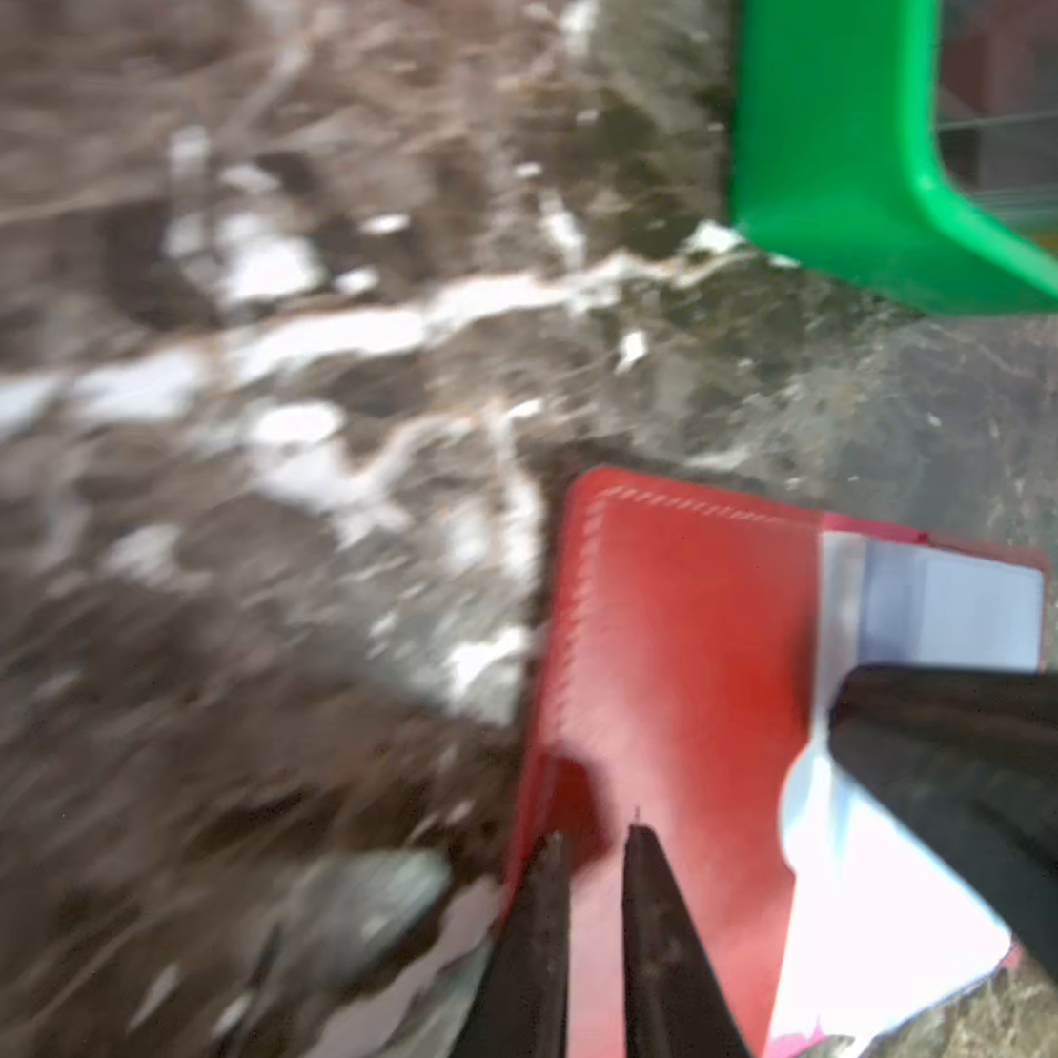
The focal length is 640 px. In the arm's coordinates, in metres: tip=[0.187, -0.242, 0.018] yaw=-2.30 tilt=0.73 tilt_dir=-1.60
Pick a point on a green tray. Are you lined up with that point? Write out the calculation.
Green tray: at (846, 196)
Going straight down, the gripper lands at: (550, 839)
Gap right in the picture ≈ 0.031 m
Gap up in the picture ≈ 0.091 m
Picture right, in the arm's axes = (cos(yaw), sin(yaw)) = (cos(-2.30), sin(-2.30)) = (-0.666, -0.746)
Picture up, in the arm's axes = (-sin(yaw), cos(yaw)) = (0.746, -0.666)
Move = gap right × picture right + gap up × picture up = 0.031 × (-0.666, -0.746) + 0.091 × (0.746, -0.666) = (0.047, -0.084) m
Target = tip + move = (0.187, -0.242) + (0.047, -0.084) = (0.234, -0.326) m
Distance to move = √(0.047² + (-0.084)²) = 0.096 m
Lined up (within 0.02 m)? 0.096 ≥ 0.02, so no
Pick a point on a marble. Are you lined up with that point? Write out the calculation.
Marble: at (204, 264)
Going straight down, the gripper lands at: (550, 839)
Gap right in the picture ≈ -0.045 m
Gap up in the picture ≈ 0.076 m
Picture right, in the arm's axes = (cos(yaw), sin(yaw)) = (cos(-2.30), sin(-2.30)) = (-0.666, -0.746)
Picture up, in the arm's axes = (-sin(yaw), cos(yaw)) = (0.746, -0.666)
Move = gap right × picture right + gap up × picture up = -0.045 × (-0.666, -0.746) + 0.076 × (0.746, -0.666) = (0.087, -0.017) m
Target = tip + move = (0.187, -0.242) + (0.087, -0.017) = (0.274, -0.259) m
Distance to move = √(0.087² + (-0.017)²) = 0.089 m
Lined up (within 0.02 m)? 0.089 ≥ 0.02, so no
